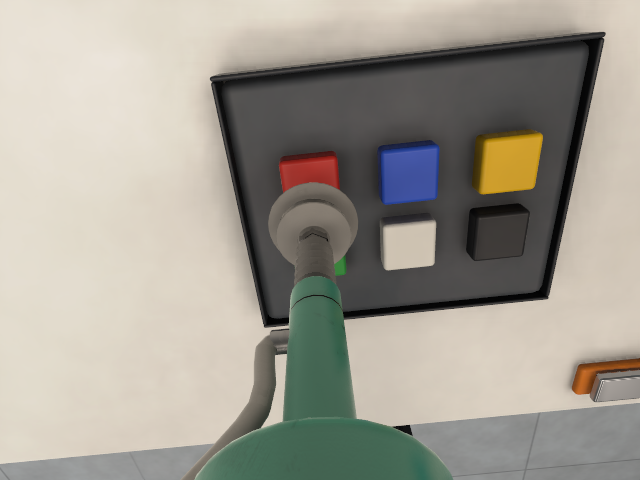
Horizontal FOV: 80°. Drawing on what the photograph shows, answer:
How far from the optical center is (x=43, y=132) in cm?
25.2

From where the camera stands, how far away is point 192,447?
168.1 centimetres

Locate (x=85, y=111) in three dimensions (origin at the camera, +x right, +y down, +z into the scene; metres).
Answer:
(-0.152, -0.083, 0.247)

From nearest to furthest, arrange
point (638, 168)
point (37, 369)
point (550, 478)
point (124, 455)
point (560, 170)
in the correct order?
point (560, 170) → point (638, 168) → point (37, 369) → point (124, 455) → point (550, 478)

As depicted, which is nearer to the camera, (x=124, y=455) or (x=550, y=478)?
(x=124, y=455)

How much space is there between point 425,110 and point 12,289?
1.124 feet

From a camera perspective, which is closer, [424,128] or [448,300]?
[424,128]

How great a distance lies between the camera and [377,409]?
1.268 ft

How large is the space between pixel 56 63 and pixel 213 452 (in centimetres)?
25.6

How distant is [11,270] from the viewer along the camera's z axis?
299 millimetres

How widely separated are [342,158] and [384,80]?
5.2 cm

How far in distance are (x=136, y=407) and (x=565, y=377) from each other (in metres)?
0.423

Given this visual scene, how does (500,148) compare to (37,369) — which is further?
(37,369)

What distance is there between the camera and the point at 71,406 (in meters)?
0.371

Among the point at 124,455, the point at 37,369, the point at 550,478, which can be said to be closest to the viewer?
the point at 37,369

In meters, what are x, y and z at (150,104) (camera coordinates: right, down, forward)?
(-0.109, -0.088, 0.246)

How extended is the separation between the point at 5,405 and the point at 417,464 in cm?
45.9

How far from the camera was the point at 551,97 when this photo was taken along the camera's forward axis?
23.1cm

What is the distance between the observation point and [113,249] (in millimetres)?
293

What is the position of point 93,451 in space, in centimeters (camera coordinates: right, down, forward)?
(-24.0, 22.4, 40.3)

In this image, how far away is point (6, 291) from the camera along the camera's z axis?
30.8 centimetres

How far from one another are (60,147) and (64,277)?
107 mm

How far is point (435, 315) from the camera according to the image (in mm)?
333
